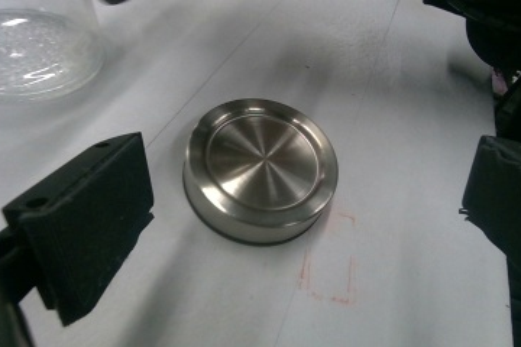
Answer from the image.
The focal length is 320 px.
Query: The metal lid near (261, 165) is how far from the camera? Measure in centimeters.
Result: 14.5 cm
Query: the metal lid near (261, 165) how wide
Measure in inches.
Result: 2.8 in
